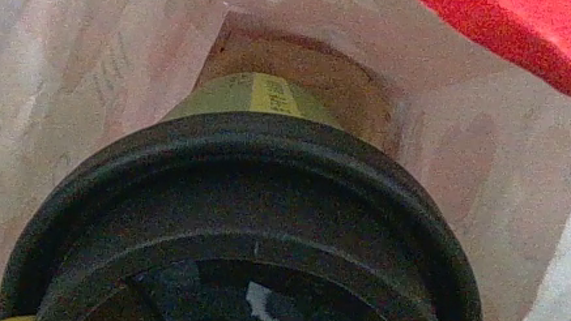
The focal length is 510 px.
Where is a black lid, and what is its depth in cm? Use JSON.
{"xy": [238, 279], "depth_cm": 7.7}
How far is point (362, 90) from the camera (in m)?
0.270
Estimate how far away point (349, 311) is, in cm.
7.8
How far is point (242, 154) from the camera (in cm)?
7.8
